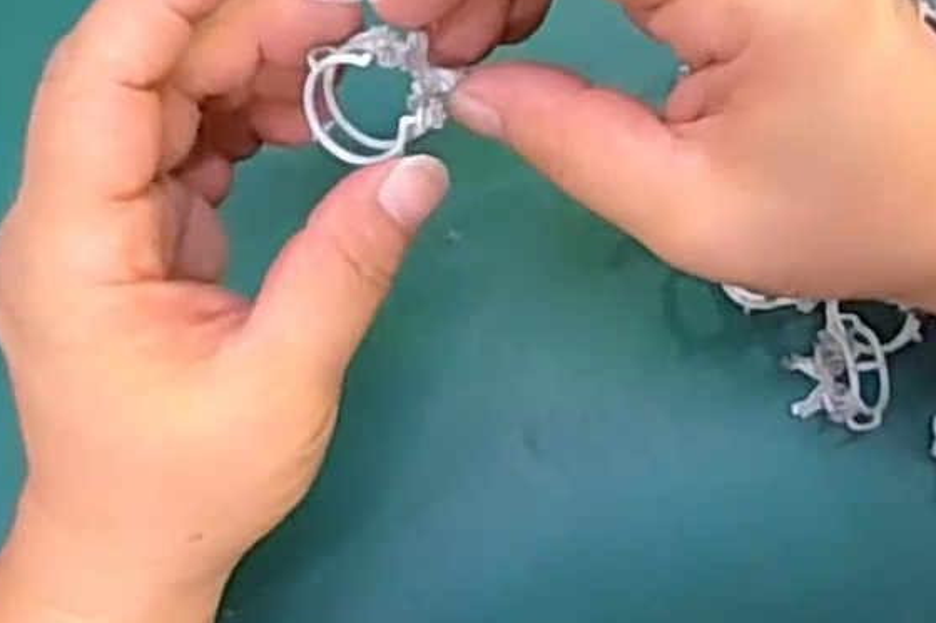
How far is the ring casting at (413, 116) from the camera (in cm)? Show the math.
Edges: (302, 81), (458, 81)
Real size ≈ 3.0 cm
Size in pixels = 458 - 302 = 156 px
Focal length ≈ 1190 px
Distance = focal length × real size / size in pixels = 1190 × 3.0 / 156 = 22.9 cm
